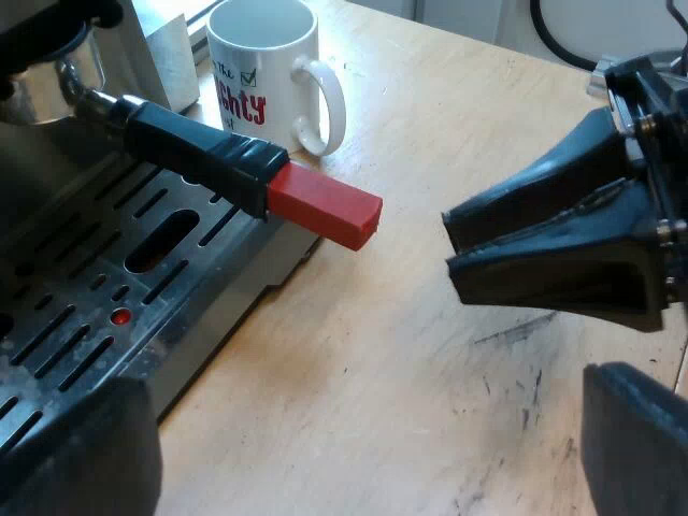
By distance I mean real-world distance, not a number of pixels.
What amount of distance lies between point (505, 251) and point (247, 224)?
20.1cm

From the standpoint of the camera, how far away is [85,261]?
37.2 centimetres

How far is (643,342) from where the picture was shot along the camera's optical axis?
0.414 m

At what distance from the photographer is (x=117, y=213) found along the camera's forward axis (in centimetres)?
39.7

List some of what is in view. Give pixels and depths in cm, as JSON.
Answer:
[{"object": "holder", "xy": [81, 91], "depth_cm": 29.8}, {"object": "espresso machine", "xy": [63, 269], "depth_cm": 36.8}, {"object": "mug", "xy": [269, 75], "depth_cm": 46.6}, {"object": "pale wooden table", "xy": [388, 355], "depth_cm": 40.3}]

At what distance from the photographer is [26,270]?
0.367 m

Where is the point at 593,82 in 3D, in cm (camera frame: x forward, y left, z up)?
(59.0, -21.6, 17.3)

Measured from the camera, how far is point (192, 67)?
540 mm

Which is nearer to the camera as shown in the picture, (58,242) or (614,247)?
(614,247)

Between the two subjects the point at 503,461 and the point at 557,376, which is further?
the point at 557,376

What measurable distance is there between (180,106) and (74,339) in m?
0.271

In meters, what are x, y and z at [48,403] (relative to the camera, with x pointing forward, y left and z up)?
(0.312, 0.144, -0.062)

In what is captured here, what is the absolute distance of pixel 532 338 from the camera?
41.4cm

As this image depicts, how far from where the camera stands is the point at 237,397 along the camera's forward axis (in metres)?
0.381

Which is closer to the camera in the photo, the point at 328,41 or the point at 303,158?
the point at 303,158

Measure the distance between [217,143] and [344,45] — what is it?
0.396m

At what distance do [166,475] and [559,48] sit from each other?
129.0 cm

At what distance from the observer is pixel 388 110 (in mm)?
570
